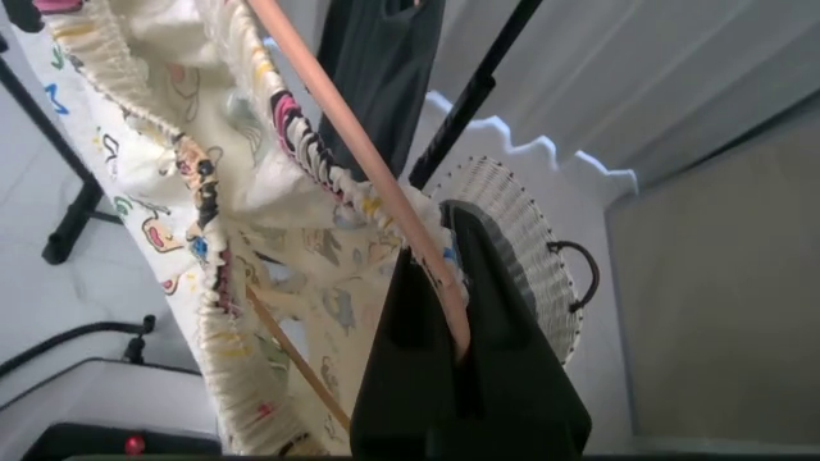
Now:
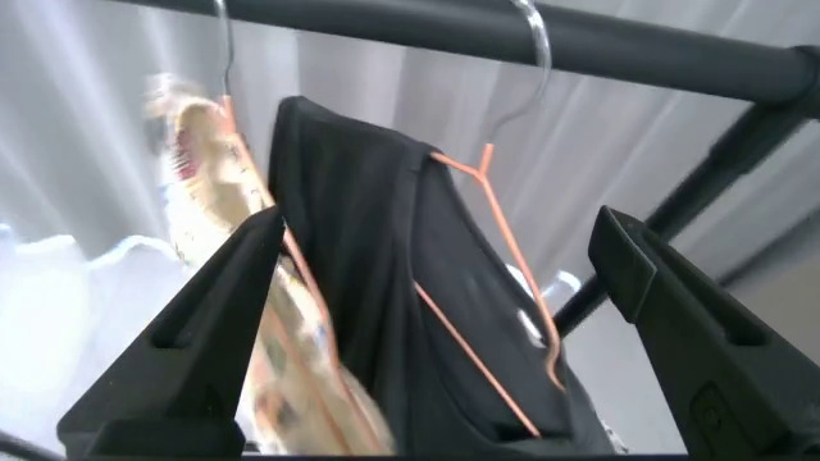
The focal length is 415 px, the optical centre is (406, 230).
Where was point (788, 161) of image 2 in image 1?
[778, 50]
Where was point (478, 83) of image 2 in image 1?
out of view
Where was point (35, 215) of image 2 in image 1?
out of view
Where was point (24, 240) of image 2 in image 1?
out of view
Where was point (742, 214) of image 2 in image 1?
[719, 104]
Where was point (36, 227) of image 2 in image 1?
out of view
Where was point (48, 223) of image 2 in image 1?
out of view
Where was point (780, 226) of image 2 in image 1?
[748, 126]
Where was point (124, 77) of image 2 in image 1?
out of view
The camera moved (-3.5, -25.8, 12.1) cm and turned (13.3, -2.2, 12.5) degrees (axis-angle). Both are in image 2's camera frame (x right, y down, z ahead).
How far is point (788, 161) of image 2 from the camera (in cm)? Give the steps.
In image 1: (778, 50)
Lens distortion: too large to triangulate
Depth by eye: about 103.4 cm
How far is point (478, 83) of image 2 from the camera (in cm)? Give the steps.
In image 1: out of view, so can't triangulate
Depth by eye: about 84.0 cm
